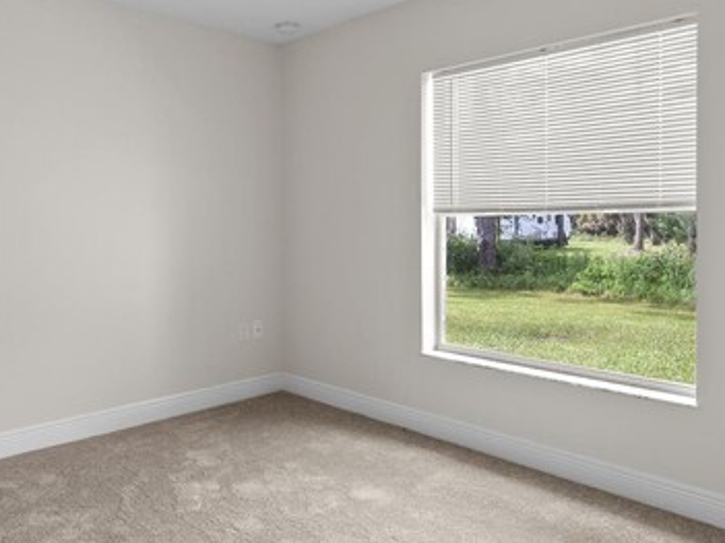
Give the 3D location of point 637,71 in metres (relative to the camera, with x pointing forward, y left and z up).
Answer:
(3.05, -1.23, 0.91)

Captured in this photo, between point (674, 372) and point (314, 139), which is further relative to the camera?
point (674, 372)

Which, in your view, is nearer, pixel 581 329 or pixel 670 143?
pixel 670 143

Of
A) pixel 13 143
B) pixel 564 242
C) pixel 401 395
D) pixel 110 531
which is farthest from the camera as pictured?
pixel 564 242

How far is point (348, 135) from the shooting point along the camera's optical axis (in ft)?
13.9

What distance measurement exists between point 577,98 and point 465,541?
209 centimetres

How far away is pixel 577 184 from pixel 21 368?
3042mm

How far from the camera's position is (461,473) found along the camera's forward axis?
10.9 feet

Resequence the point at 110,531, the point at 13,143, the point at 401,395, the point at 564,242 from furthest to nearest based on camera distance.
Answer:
the point at 564,242 > the point at 401,395 > the point at 13,143 > the point at 110,531

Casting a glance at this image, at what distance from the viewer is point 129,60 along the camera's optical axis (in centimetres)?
380

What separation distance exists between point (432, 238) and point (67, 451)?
2.38 metres

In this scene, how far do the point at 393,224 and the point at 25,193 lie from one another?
6.92 feet

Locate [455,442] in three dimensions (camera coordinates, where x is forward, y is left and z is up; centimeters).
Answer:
(374, -50, -94)

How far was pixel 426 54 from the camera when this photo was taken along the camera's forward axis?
12.3 feet

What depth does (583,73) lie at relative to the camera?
3220mm

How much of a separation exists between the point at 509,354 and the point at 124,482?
2.07 meters

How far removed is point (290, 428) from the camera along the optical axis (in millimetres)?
3952

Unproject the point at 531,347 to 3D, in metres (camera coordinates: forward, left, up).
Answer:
(5.77, -1.42, -0.64)

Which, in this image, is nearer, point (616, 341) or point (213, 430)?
point (213, 430)

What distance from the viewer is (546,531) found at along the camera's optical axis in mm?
2731

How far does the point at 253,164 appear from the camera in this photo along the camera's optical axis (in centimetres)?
453

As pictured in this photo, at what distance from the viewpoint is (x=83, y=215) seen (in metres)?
3.65

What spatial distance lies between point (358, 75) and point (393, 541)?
2.76 meters
